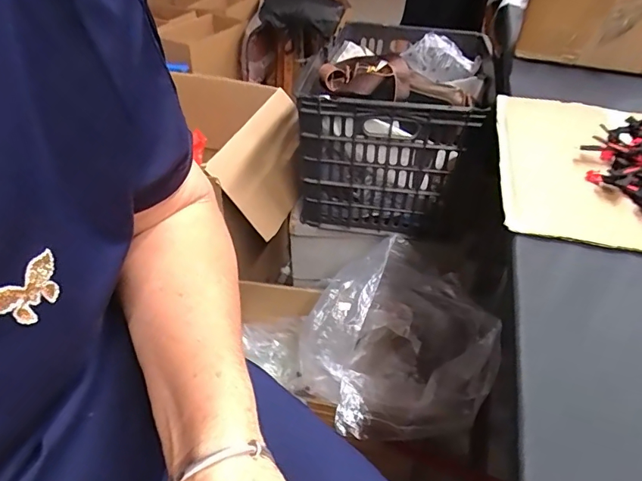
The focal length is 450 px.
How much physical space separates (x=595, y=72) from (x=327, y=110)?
1.399 feet

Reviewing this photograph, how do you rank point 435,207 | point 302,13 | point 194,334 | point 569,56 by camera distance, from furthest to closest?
point 302,13
point 435,207
point 569,56
point 194,334

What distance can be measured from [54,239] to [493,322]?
703 mm

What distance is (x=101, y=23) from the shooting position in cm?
18.3

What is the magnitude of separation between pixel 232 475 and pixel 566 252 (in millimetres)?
343

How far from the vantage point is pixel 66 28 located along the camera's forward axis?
177mm

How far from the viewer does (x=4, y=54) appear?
0.514ft

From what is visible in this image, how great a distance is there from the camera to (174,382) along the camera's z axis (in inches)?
9.45

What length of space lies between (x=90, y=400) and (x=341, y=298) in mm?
537

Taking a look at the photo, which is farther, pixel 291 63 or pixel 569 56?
pixel 291 63

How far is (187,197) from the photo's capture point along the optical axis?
1.008ft

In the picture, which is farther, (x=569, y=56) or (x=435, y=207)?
(x=435, y=207)

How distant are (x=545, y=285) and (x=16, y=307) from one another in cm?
36.3

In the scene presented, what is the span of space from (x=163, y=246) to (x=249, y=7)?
1.95 meters

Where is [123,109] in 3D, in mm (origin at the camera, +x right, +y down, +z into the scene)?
(-88, -58, 200)

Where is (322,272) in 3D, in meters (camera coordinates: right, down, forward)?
(0.004, 0.072, 1.013)

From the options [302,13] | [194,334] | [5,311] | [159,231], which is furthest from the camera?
[302,13]

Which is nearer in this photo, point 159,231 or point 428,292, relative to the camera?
point 159,231

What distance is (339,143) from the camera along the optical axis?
80.5cm

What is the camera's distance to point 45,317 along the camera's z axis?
0.18 meters

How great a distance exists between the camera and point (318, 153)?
2.724ft

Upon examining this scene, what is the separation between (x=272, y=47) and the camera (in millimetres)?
1598

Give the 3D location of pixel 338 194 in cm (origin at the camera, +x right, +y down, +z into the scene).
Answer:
(3.4, -8.8, 87.0)
